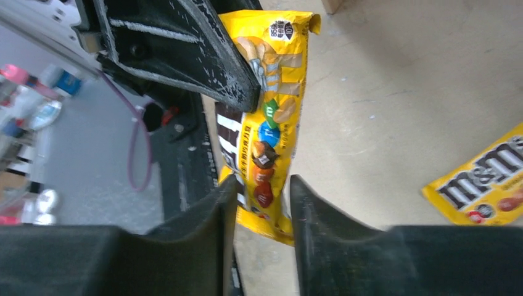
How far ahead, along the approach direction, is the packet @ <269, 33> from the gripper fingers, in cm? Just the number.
1.5
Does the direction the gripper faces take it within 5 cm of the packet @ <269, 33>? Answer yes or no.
no
